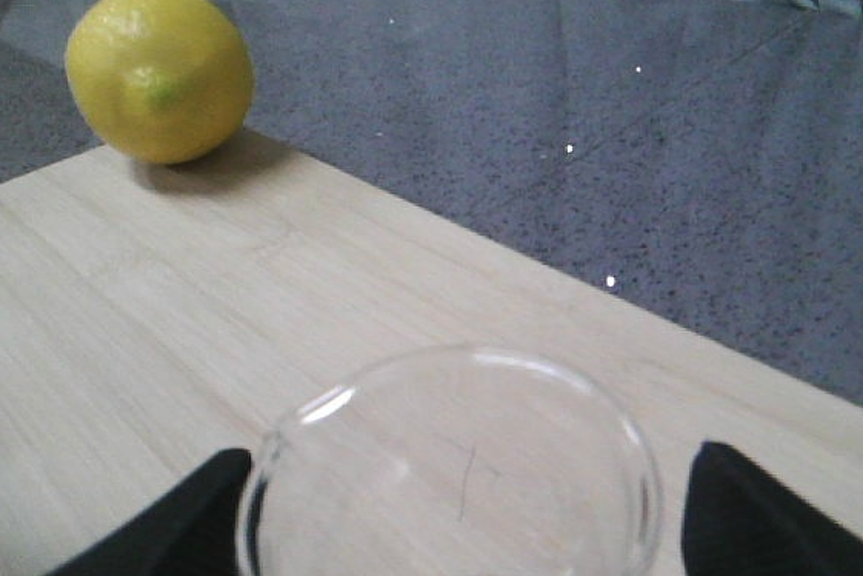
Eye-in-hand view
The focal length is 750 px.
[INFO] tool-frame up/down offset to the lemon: 0.049 m up
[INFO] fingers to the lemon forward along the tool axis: 0.170 m
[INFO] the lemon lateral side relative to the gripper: left
